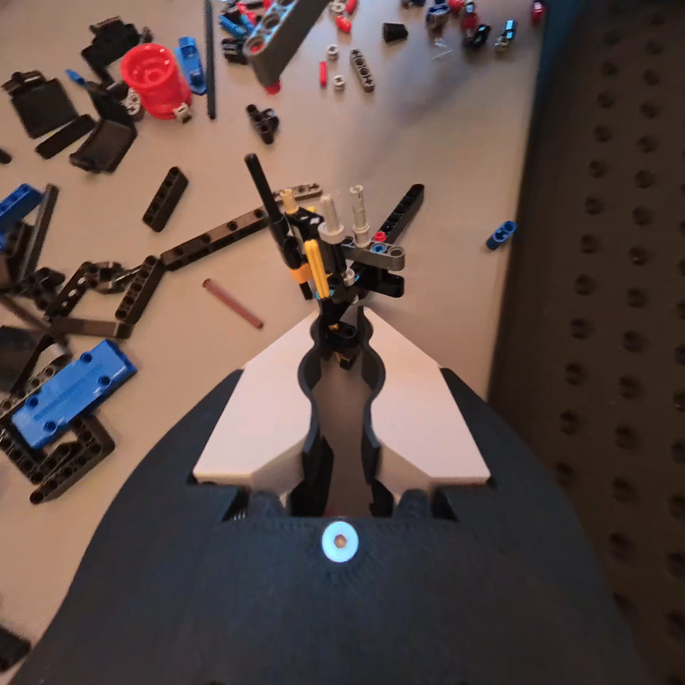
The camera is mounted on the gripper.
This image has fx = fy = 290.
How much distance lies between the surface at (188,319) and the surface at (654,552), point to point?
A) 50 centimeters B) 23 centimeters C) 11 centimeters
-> B
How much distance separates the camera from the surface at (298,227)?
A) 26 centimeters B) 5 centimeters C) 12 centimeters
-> C
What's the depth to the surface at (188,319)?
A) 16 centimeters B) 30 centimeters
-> A
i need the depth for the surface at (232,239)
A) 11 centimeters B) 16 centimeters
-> B
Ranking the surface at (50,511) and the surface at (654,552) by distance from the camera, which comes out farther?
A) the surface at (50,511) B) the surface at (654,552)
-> A
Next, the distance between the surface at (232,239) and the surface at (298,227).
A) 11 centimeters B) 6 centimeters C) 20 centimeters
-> B
